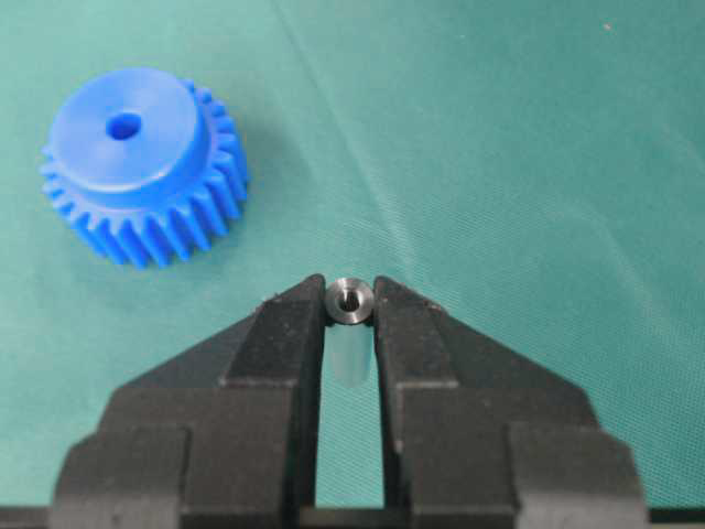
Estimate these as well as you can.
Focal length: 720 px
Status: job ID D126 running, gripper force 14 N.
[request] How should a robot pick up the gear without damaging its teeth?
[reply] Grip it gently by the smooth raised hub rather than by the teeth.
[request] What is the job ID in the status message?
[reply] D126
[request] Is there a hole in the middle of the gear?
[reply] Yes, there is a round hole in the center of its hub.
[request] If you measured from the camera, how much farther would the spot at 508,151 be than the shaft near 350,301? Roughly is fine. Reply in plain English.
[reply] The depth of the spot at 508,151 exceeds that of the shaft near 350,301 by 164 millimetres.
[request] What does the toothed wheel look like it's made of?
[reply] It looks like it's made of smooth plastic.
